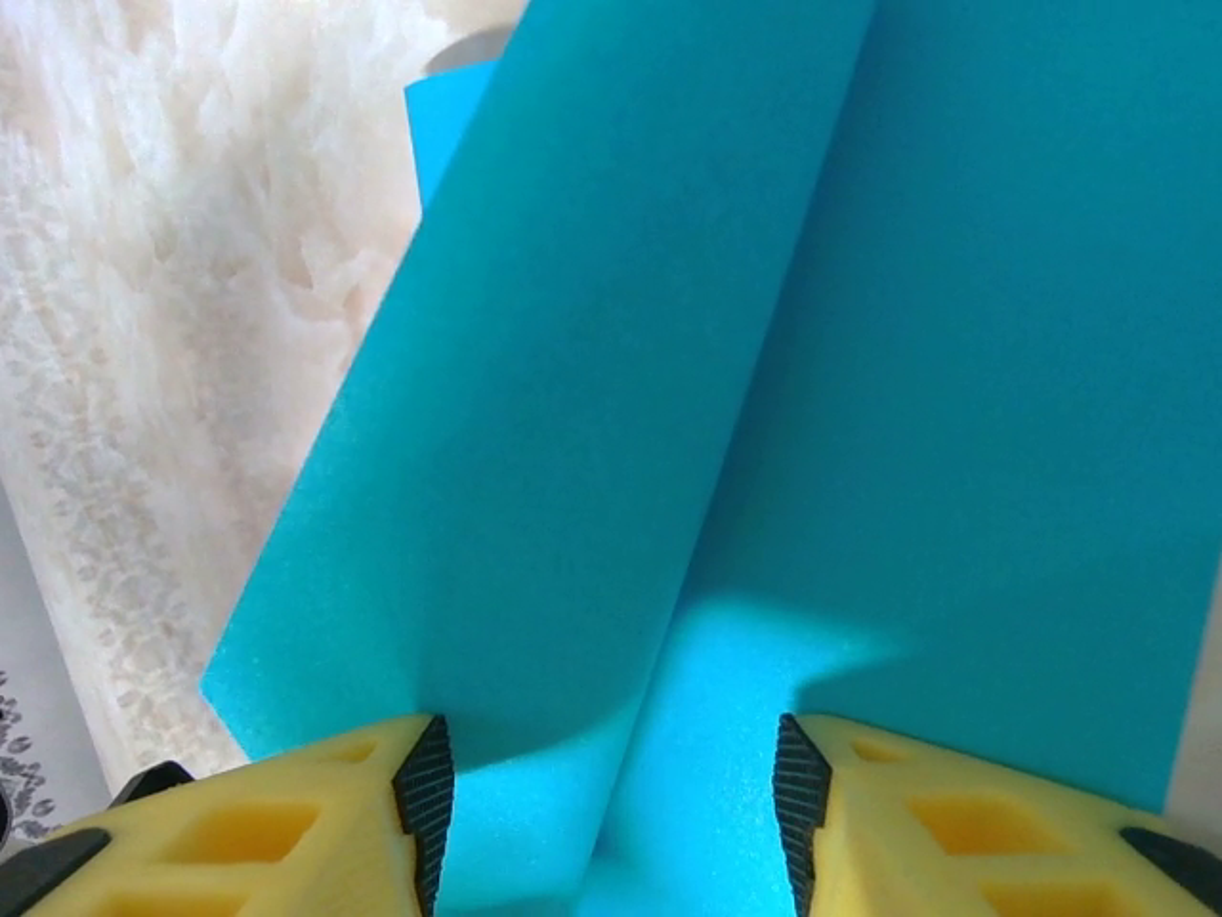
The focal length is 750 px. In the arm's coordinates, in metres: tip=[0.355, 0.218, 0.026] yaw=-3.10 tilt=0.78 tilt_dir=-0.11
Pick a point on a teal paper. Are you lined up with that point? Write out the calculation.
Teal paper: at (478, 554)
Where the gripper would land if it went straight down: (630, 740)
Error right in the picture ≈ -0.015 m
Error up in the picture ≈ 0.025 m
Picture right, in the arm's axes = (cos(yaw), sin(yaw)) = (cos(-3.10), sin(-3.10)) = (-0.999, -0.042)
Picture up, in the arm's axes = (-sin(yaw), cos(yaw)) = (0.042, -0.999)
Move = error right × picture right + error up × picture up = -0.015 × (-0.999, -0.042) + 0.025 × (0.042, -0.999) = (0.016, -0.024) m
Goal = tip + move = (0.355, 0.218) + (0.016, -0.024) = (0.371, 0.194) m
Length of the move = √(0.016² + (-0.024)²) = 0.029 m
Lined up (within 0.02 m)? 0.029 ≥ 0.02, so no
